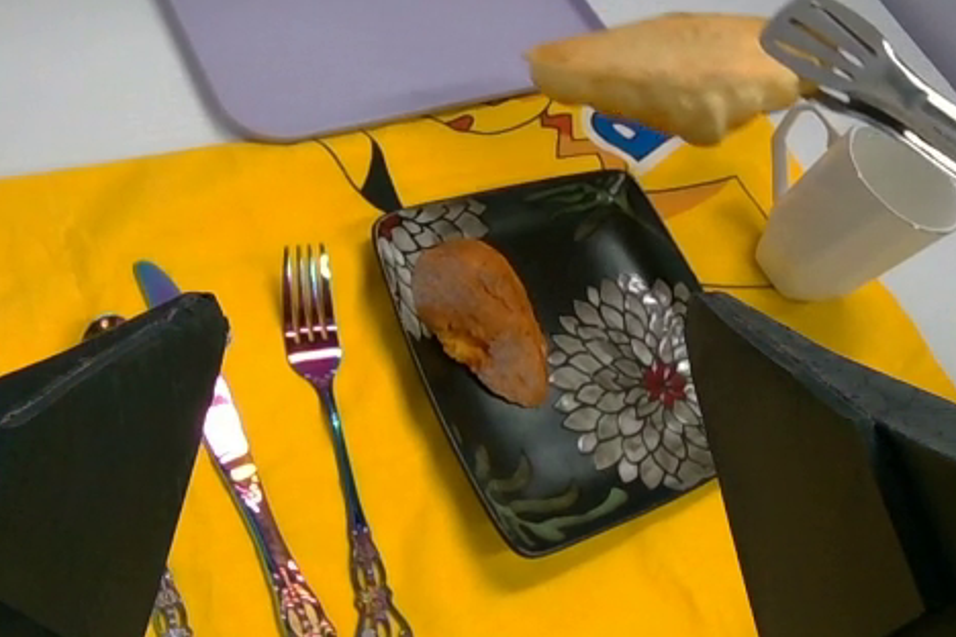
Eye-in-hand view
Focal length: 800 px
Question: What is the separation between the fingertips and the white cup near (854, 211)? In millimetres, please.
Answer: 389

